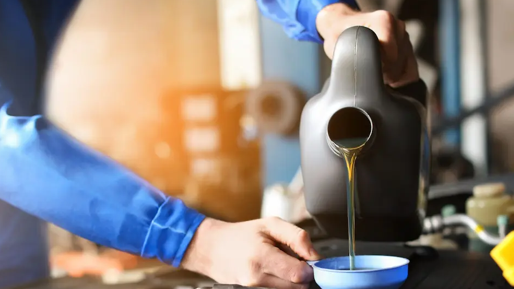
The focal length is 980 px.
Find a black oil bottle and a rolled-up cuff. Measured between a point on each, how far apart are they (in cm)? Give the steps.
Black oil bottle: at (379, 154), depth ~ 126.4 cm
Rolled-up cuff: at (172, 232), depth ~ 135.0 cm
Offset in the image plane ~ 29.4 cm
Depth offset = 135.0 - 126.4 = 8.6 cm
Total distance = sqrt(offset in the image plane**2 + depth offset**2) = sqrt(29.4**2 + 8.6**2) = 30.6 cm
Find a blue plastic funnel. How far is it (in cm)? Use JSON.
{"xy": [360, 283], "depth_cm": 112.8}
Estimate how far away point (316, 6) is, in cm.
162.5
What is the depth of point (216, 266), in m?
1.321
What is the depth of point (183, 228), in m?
1.347
